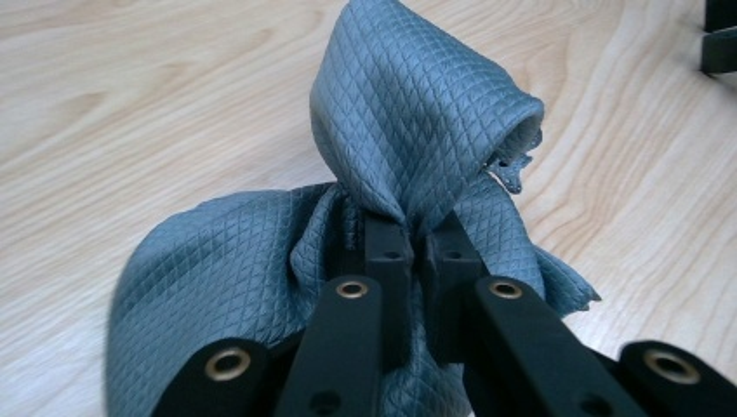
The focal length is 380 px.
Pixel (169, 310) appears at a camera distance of 3.6 inches.
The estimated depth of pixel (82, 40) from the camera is 6.7 inches.
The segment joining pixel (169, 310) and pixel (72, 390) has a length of 1.6 inches.
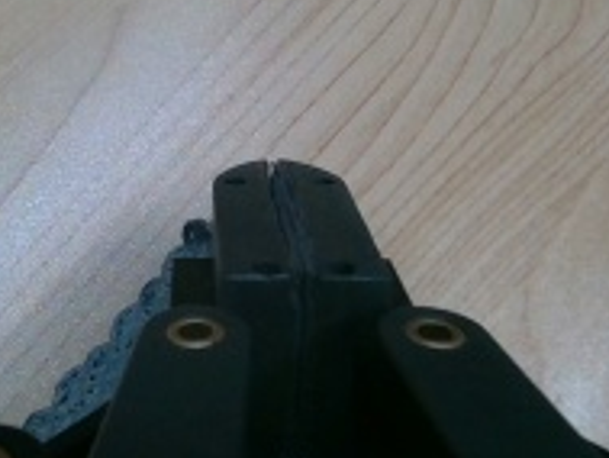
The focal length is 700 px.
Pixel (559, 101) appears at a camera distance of 6.2 inches.
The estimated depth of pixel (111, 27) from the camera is 5.4 inches.
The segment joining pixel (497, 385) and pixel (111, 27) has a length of 4.1 inches.
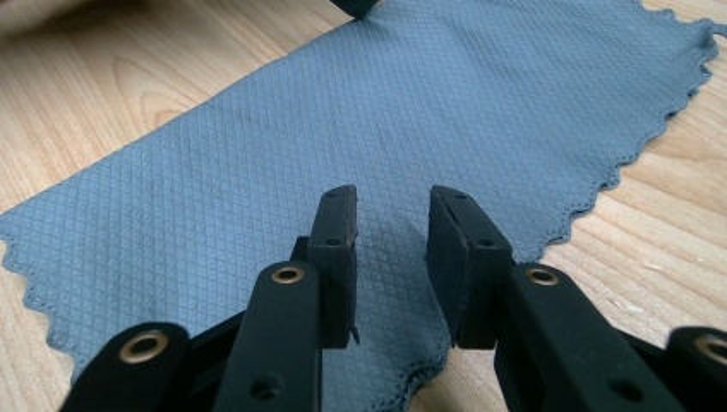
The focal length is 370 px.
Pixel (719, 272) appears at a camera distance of 4.1 inches.
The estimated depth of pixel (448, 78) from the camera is 5.8 inches.
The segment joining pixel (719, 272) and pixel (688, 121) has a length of 2.3 inches.
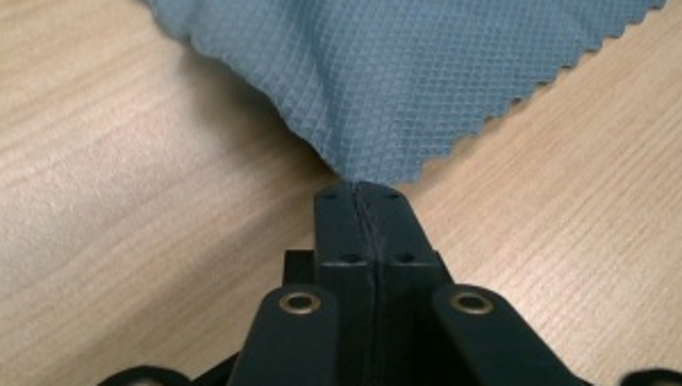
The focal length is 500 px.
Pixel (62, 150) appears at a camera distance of 4.4 inches.
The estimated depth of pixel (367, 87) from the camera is 5.6 inches.
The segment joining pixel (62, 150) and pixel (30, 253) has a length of 1.0 inches.
